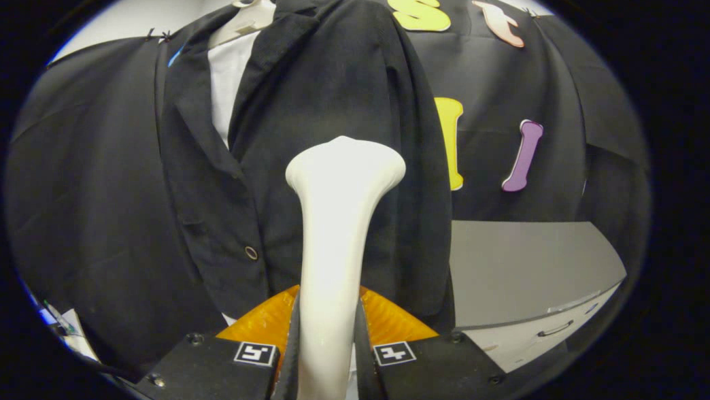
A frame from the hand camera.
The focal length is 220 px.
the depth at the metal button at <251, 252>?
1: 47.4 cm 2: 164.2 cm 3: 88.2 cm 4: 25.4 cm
4
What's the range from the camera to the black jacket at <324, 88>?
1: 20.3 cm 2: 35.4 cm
1
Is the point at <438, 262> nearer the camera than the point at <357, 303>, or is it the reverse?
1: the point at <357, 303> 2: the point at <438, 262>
1
